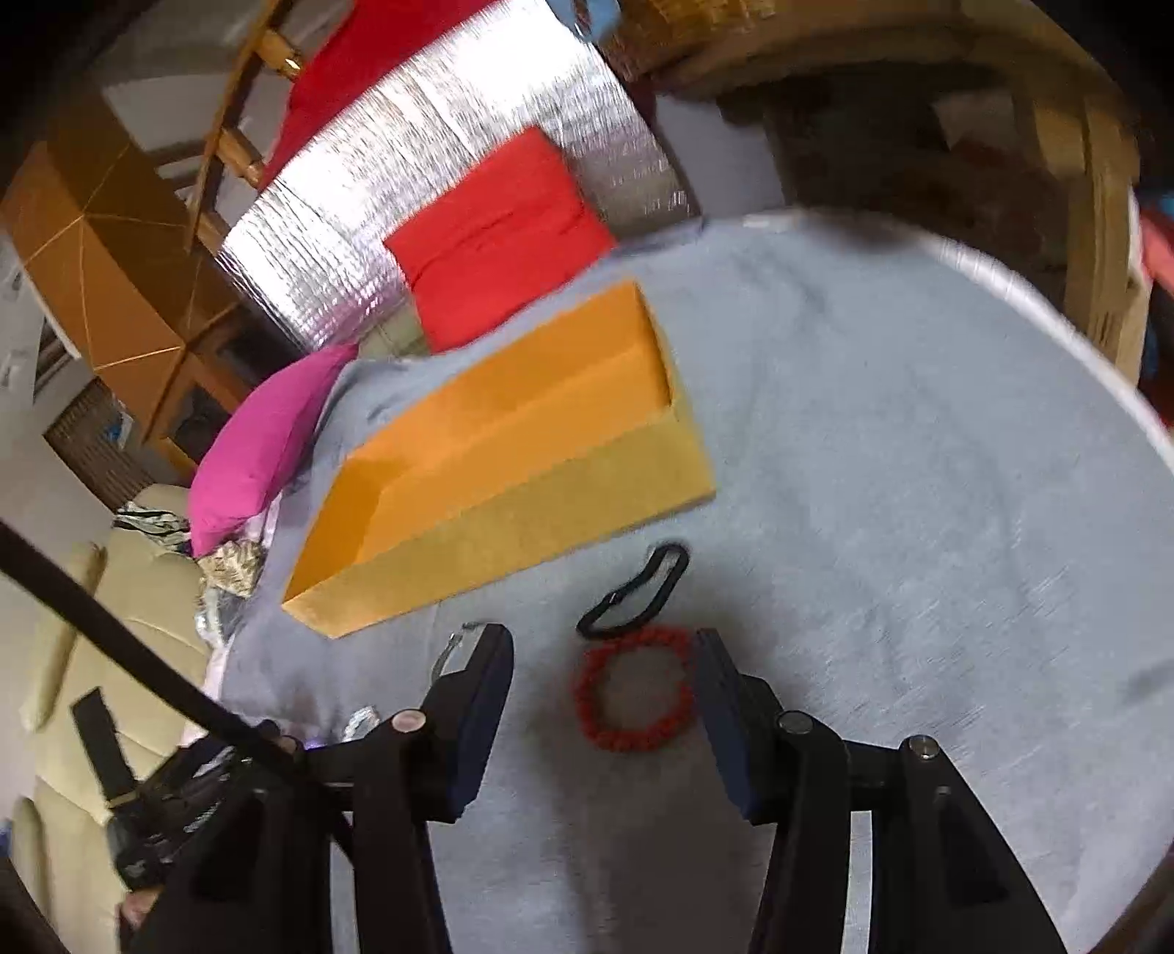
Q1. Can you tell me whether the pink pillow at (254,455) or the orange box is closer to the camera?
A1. Looks like the orange box.

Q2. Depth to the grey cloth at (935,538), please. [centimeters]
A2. Looks like 15.7 centimeters.

